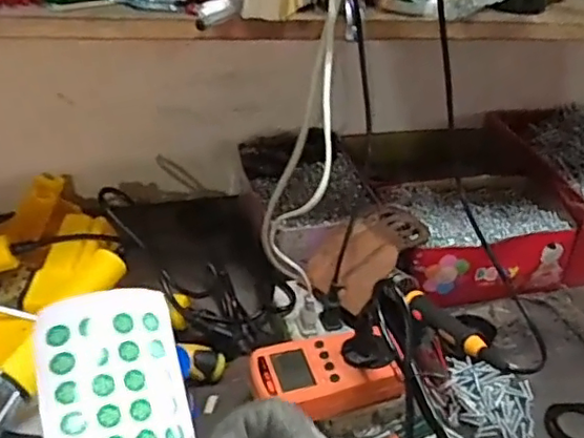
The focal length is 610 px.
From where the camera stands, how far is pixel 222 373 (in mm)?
570

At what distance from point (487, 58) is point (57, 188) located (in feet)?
1.836

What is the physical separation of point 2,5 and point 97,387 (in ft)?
1.055

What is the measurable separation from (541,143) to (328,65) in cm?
41.2

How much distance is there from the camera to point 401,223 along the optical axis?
0.647 metres

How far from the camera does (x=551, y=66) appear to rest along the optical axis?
0.805 m

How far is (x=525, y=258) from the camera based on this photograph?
2.141 ft

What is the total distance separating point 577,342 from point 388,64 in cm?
43.5

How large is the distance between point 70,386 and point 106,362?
0.016 meters

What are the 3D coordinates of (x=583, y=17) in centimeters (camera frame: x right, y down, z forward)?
(26.5, -18.3, 54.4)

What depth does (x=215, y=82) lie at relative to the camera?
2.511 ft

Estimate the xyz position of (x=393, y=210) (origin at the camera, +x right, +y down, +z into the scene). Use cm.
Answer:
(11.1, -0.9, 66.2)

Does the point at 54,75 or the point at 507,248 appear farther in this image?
the point at 54,75

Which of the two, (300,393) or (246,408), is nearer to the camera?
(246,408)

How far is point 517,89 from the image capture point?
2.727 ft

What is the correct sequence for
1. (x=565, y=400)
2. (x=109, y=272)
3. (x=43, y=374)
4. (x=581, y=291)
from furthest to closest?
(x=581, y=291)
(x=109, y=272)
(x=565, y=400)
(x=43, y=374)

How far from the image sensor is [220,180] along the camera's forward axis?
82.4 cm

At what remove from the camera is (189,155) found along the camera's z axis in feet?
2.631

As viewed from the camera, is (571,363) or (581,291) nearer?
(571,363)

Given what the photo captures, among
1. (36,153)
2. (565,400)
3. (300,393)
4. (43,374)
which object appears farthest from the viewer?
(36,153)

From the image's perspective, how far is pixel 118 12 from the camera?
18.82 inches

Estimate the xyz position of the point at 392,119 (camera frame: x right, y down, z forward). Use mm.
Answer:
(141, -137, 857)

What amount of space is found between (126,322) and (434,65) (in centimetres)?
63.3
